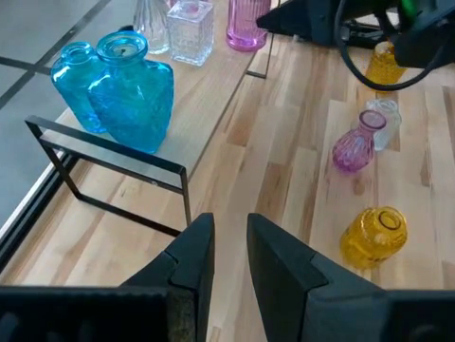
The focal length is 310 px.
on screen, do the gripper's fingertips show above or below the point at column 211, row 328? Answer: Above.
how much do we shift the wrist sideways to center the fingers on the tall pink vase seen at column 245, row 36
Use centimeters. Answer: right 4.7
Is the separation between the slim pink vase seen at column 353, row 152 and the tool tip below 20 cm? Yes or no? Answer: No.
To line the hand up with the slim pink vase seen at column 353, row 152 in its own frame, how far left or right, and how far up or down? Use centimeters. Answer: right 21.6 / down 7.6
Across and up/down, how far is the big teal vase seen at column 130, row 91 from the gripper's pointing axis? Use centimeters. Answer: left 8.1 / up 3.0
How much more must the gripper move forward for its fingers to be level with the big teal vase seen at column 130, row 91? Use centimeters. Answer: 19.6
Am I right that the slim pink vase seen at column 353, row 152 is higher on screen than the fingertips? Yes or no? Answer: Yes.
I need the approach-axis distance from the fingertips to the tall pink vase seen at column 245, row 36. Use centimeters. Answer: 40.1
